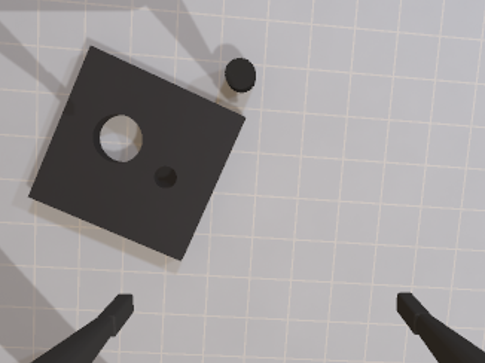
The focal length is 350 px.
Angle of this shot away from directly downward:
7 deg
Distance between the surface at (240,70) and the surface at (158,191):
10.2cm
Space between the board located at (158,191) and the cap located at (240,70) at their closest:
1.4cm
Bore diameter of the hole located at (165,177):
1.6cm
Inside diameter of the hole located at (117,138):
3.4cm
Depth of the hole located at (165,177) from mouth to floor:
1.0cm
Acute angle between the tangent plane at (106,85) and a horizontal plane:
0 deg
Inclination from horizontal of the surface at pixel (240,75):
0 deg
